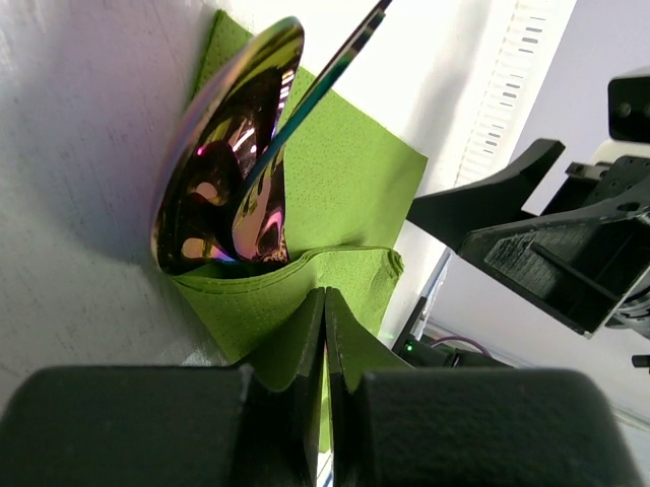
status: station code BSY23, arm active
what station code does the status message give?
the station code is BSY23.
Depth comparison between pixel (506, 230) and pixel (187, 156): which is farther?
Pixel (506, 230).
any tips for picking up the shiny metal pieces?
grip them gently by the handles, since they're smooth and could slip.
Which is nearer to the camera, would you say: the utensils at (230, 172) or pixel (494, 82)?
The utensils at (230, 172).
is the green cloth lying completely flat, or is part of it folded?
part of it is folded over, making a raised flap near the gripper.
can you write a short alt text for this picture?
a wrist-camera view of a black gripper over a green cloth holding shiny, rainbow-tinted metal utensils, with another robot arm off to the right.
